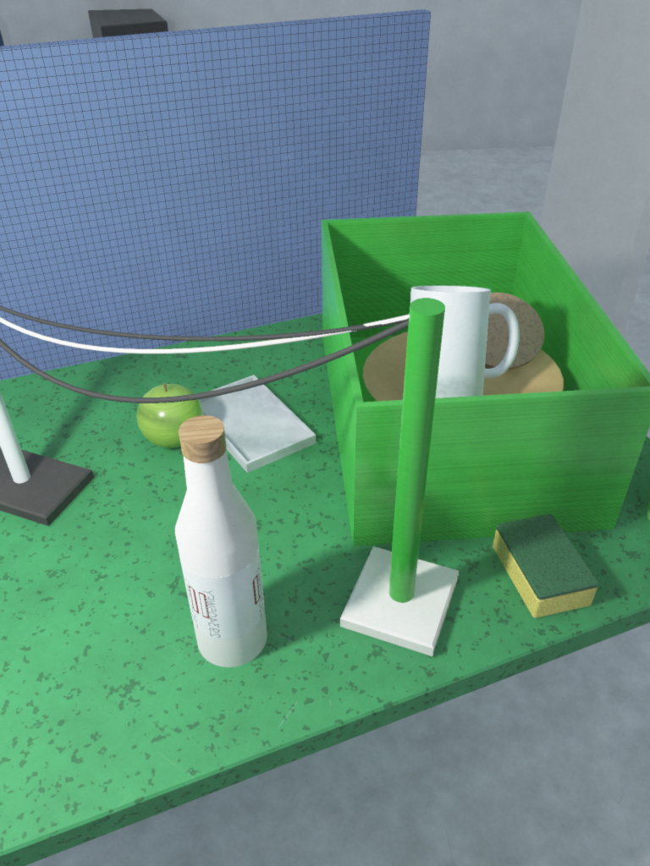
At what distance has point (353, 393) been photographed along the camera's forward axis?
2.044ft

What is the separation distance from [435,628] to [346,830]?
0.630 m

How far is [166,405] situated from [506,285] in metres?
0.479

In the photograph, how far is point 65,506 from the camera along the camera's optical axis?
0.751 meters

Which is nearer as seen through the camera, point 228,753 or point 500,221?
point 228,753

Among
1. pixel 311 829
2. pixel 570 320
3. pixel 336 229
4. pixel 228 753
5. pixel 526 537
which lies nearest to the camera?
pixel 228 753

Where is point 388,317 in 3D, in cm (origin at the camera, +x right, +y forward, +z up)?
(8.6, 98.4, 15.5)

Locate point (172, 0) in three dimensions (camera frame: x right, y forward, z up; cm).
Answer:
(-61.0, 292.1, 172.9)

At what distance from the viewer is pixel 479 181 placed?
10.128 feet

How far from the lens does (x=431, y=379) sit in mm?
490

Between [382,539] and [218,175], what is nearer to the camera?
[382,539]

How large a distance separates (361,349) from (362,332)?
0.106ft

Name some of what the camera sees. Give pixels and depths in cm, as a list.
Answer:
- bottle (218, 550): 52.0 cm

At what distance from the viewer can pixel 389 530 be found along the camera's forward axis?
0.701 meters

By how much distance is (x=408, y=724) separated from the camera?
3.970ft

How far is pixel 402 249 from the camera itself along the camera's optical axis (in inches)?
36.31

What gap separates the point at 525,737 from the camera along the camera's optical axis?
1.191 metres

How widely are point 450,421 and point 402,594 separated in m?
0.155
